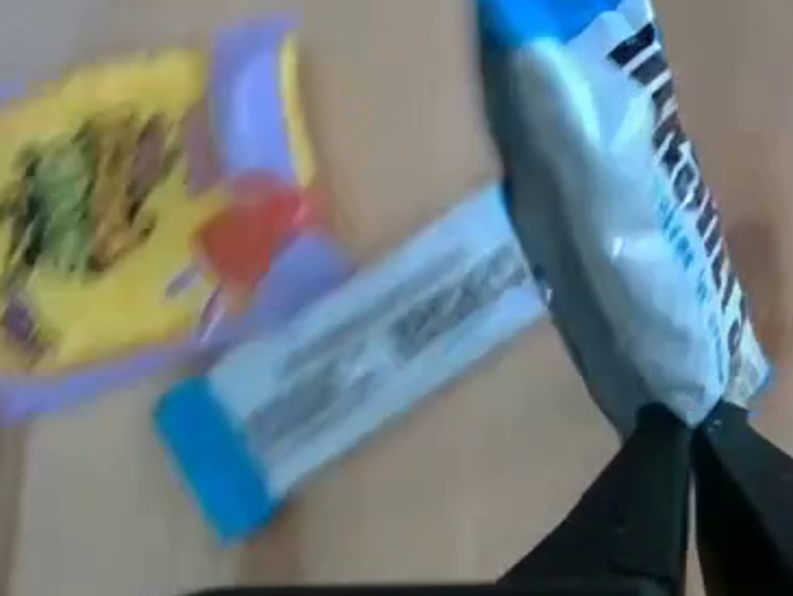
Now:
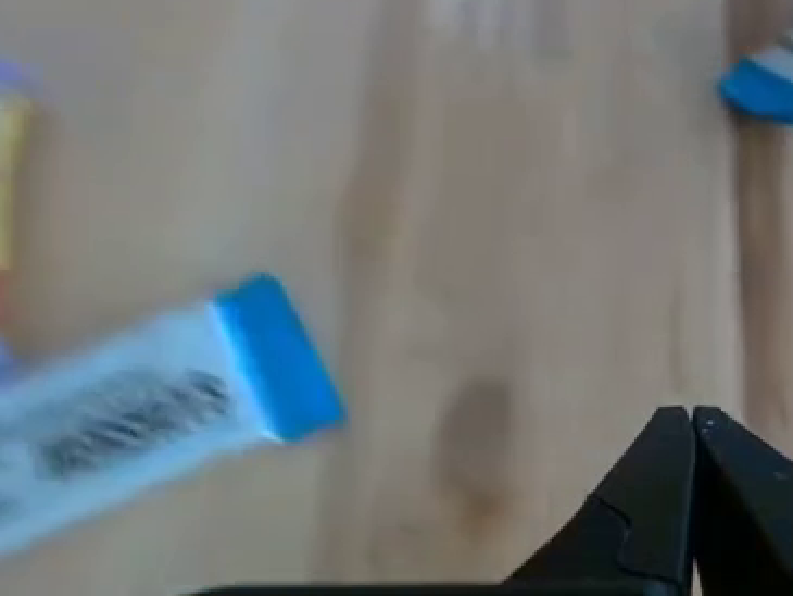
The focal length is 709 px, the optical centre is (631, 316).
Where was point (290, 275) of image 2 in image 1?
hidden
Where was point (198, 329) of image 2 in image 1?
[487, 210]
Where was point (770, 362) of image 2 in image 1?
out of view
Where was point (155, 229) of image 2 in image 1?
[422, 136]
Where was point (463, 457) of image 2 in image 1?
[743, 295]
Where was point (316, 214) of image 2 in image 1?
hidden
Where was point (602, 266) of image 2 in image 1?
out of view
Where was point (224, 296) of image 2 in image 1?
[500, 179]
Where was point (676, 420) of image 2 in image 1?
on the gripper
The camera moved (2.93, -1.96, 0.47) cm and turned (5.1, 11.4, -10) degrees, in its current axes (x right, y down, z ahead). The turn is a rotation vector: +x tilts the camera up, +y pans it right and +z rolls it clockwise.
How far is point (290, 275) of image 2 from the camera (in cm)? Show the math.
Same point in image 1: hidden, so can't triangulate
Depth ≈ 15.7 cm
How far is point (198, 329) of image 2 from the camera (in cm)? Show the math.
Same point in image 1: (487, 210)
Lens distortion: small
Corrected for the turn = (487, 210) rotated by (-5.1, -11.4, 10) degrees = (352, 232)
Parallax in x = 352 − 198 = 154 px
Pixels from centre = 352 − 631 = -279 px
Depth = (focal length × move right − pixels from centre × move ahead) ÷ parallax = (709 × 2.93 − (-279) × 0.47) ÷ 154 = (2077.37 − (-131.13)) ÷ 154 = 2208.5 ÷ 154 = 14.3 cm
